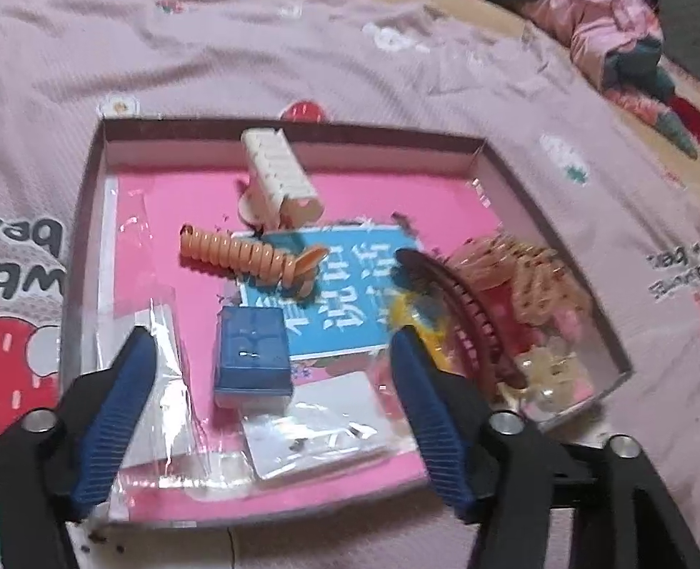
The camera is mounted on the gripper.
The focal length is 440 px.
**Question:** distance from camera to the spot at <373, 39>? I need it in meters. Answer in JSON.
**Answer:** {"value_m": 0.475}

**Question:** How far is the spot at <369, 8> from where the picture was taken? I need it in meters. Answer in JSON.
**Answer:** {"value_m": 0.523}

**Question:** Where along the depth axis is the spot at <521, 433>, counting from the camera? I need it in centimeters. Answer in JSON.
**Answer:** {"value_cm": 7.9}

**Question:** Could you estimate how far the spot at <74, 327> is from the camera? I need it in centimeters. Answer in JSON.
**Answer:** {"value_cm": 15.7}

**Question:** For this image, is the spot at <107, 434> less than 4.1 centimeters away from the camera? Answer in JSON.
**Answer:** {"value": false}

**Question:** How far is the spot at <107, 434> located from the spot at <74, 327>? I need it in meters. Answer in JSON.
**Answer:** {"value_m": 0.107}

